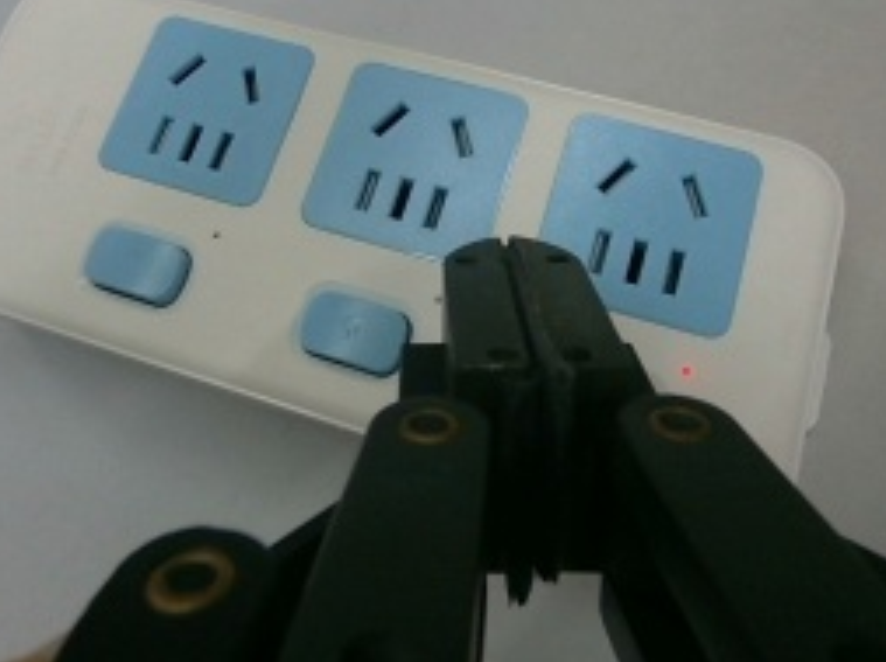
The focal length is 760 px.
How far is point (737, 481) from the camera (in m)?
0.064
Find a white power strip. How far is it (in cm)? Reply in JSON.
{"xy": [215, 176], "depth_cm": 14.0}
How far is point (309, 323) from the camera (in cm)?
12.8
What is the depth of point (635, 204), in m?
0.131
